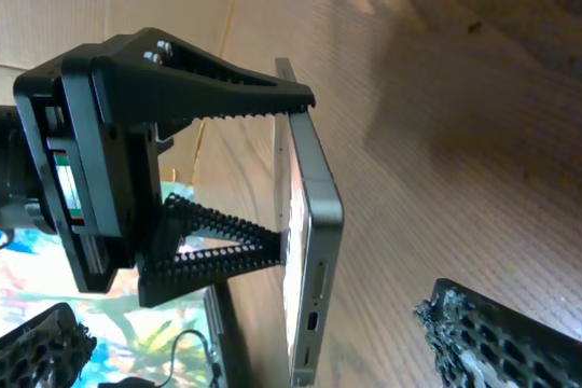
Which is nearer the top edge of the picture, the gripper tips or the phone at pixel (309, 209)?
the phone at pixel (309, 209)
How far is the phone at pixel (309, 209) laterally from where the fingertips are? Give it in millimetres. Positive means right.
+17
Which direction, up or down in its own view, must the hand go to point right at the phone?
up
